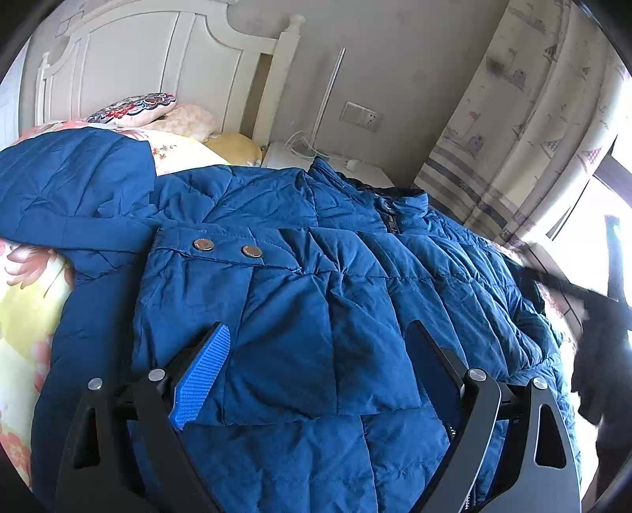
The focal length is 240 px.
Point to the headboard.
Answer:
(158,59)

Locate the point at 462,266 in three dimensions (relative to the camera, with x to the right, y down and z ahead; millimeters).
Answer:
(149, 5, 223)

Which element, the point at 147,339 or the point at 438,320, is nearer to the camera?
the point at 147,339

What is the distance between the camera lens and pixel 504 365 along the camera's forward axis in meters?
0.150

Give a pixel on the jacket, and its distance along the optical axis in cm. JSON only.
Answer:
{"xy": [316, 296], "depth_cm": 15.2}

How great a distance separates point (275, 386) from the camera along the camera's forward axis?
4.41 inches

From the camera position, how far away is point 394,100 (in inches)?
31.50

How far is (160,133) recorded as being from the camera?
23.9 cm

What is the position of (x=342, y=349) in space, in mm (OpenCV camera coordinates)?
(13, 50, 132)

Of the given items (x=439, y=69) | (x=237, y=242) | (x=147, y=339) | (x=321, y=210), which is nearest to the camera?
(x=147, y=339)

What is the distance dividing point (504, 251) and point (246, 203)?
1.743 ft

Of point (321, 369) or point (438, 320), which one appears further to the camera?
point (438, 320)

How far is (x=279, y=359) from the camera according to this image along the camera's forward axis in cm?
12.0

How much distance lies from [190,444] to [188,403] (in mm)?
51

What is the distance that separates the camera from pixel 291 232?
0.613ft

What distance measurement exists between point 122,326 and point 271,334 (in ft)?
0.333

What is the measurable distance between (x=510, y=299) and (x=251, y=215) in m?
0.315

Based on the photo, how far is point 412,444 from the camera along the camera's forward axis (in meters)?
0.101

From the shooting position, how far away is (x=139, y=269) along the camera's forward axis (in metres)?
0.144
